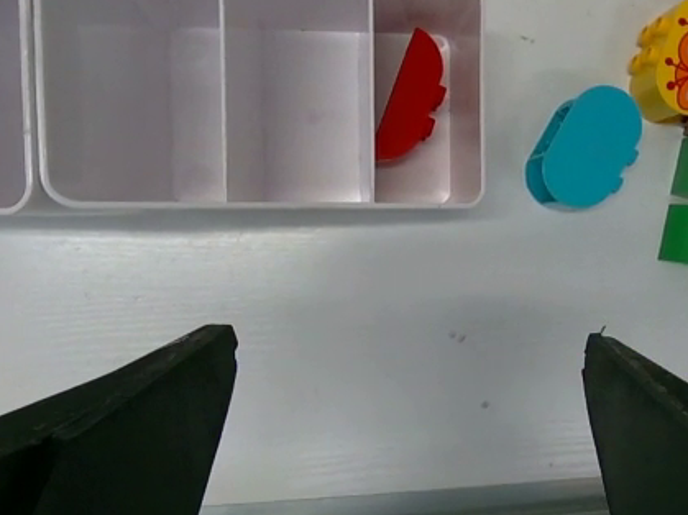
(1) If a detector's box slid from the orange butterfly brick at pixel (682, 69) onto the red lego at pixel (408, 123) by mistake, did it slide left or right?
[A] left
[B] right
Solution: A
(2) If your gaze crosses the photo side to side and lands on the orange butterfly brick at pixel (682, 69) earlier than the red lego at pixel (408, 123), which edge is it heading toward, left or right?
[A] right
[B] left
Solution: B
